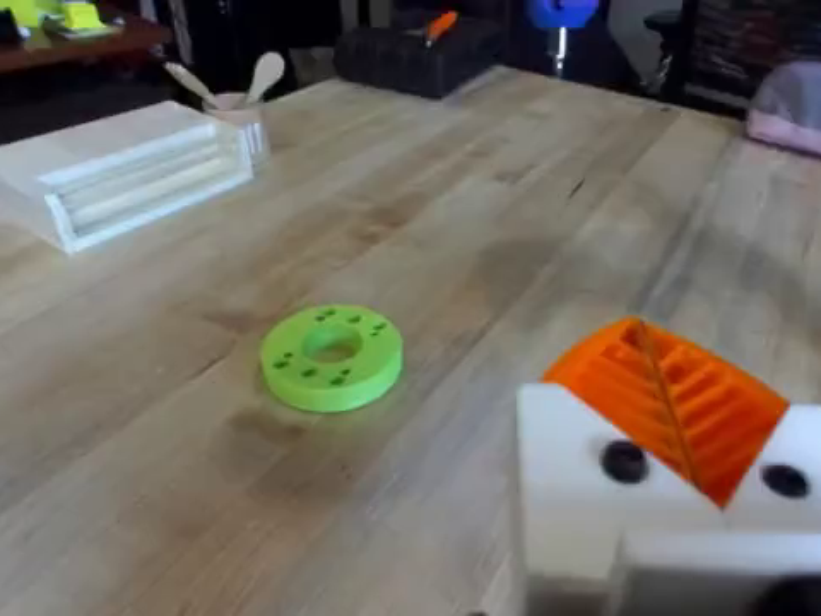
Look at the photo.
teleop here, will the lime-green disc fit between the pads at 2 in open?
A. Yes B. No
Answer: B.
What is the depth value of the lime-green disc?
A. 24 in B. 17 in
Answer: B.
